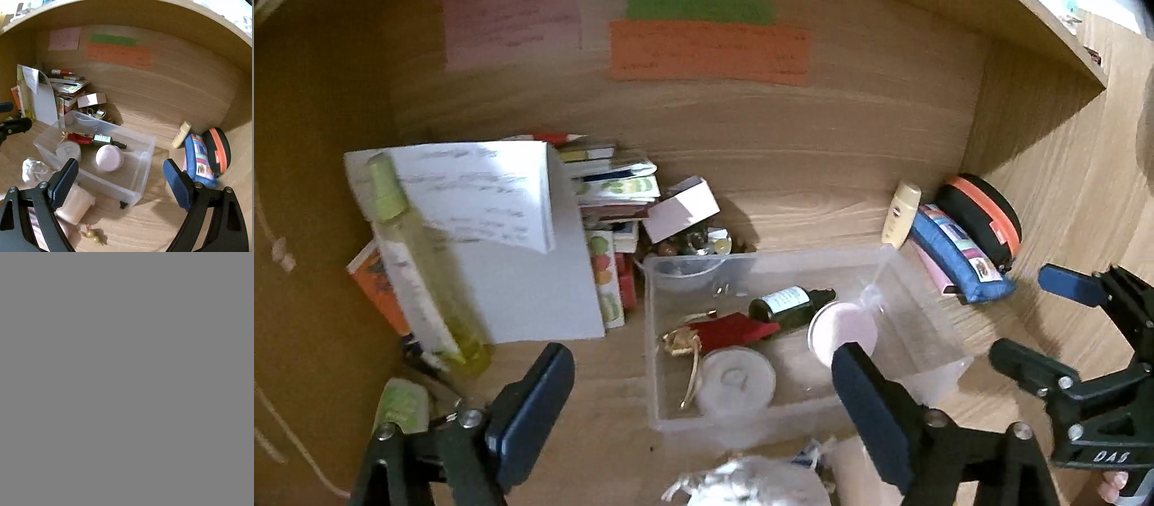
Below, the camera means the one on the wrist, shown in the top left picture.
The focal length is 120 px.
Query: Which is nearer to the camera, would you say: the point at (35,76) or the wrapped cream block located at (75,203)?
Result: the wrapped cream block located at (75,203)
Query: How far is the small black cap located at (123,204) from me, looking through this camera?
Result: 219 millimetres
Query: Could you estimate how far the pouch located at (34,172) is from the camera?
Result: 157 millimetres
Query: Length of the straight line joining the small black cap located at (123,204) and the wrapped cream block located at (75,203)?
Result: 108 millimetres
